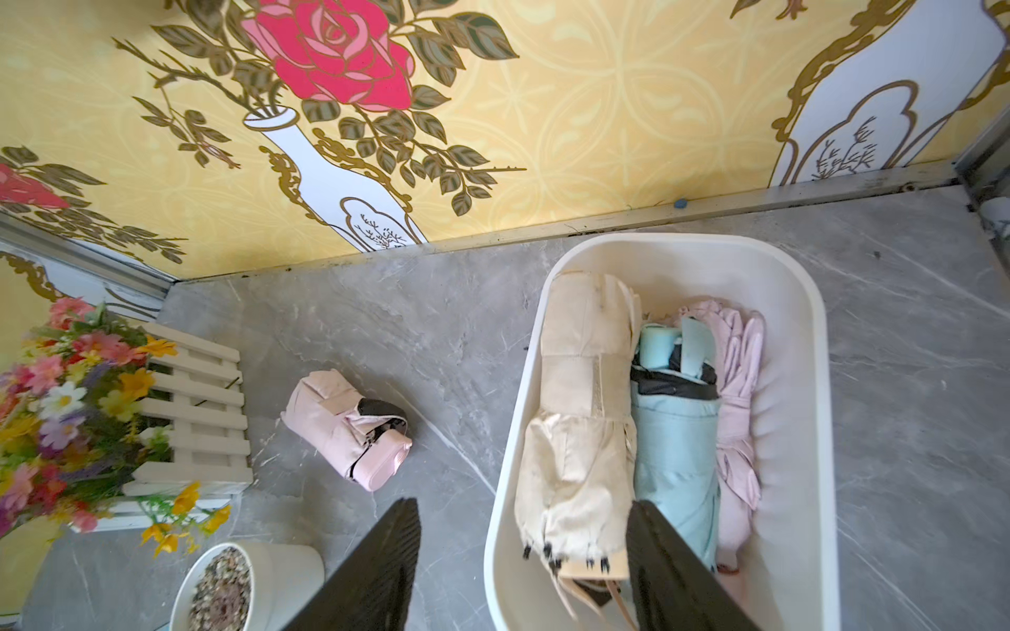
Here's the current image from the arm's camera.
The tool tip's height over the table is 255 mm.
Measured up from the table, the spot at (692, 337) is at 145 mm.
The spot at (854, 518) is 0 mm above the table.
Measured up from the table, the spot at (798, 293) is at 133 mm.
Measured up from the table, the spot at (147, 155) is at 206 mm.
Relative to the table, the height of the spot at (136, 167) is 199 mm.
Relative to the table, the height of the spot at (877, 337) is 0 mm.
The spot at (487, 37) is 203 mm above the table.
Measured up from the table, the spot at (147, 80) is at 259 mm.
